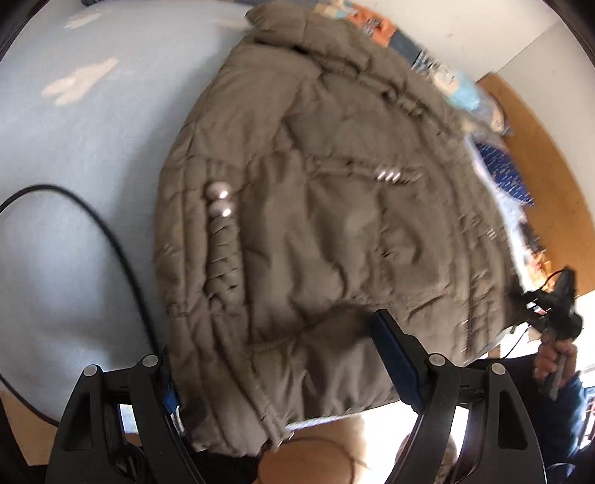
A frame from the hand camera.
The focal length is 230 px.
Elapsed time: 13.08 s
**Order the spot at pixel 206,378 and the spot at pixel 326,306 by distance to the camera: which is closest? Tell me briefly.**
Looks like the spot at pixel 206,378.

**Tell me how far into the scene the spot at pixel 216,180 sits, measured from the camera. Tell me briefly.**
Roughly 10.3 centimetres from the viewpoint.

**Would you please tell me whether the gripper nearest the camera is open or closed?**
It is open.

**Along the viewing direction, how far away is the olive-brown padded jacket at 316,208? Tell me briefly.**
About 12.0 centimetres.

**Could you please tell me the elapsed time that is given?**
The elapsed time is 13.08 s.

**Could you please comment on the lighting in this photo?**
Fairly dim, with brighter patches

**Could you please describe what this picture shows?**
A wide-angle view from a gripper's camera shows an olive-brown padded garment lying on a pale blue-grey surface, with black gripper fingers at the bottom and a hand holding a black device at the right.

